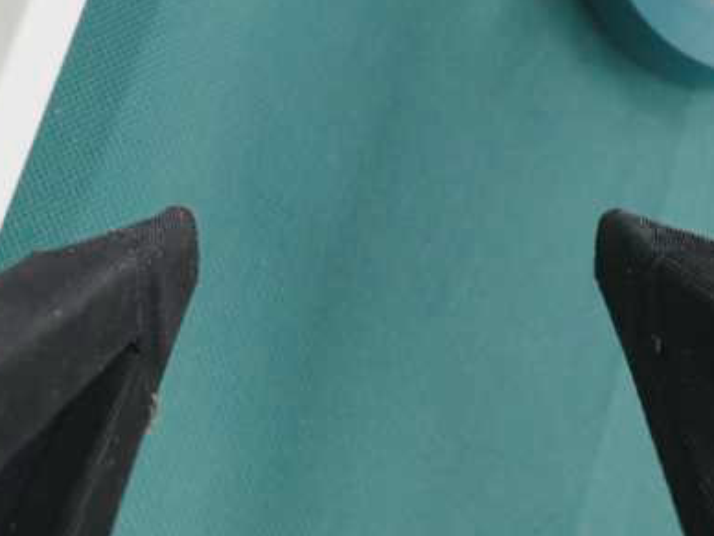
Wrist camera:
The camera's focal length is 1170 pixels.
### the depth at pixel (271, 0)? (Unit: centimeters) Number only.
26.3

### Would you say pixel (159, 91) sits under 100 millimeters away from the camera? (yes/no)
no

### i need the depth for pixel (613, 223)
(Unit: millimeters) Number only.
159

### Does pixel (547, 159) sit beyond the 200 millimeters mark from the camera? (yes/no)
yes

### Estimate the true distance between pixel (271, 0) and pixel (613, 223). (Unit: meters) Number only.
0.130

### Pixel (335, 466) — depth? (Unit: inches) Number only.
10.2

